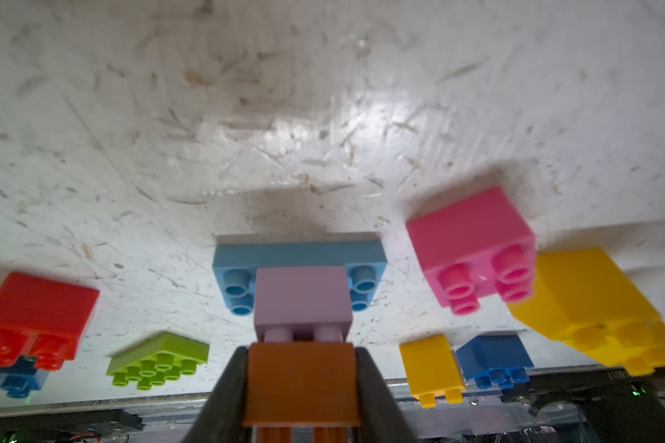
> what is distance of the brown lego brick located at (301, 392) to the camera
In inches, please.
Approx. 2.8 in
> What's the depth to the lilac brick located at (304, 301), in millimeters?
Approx. 88 mm
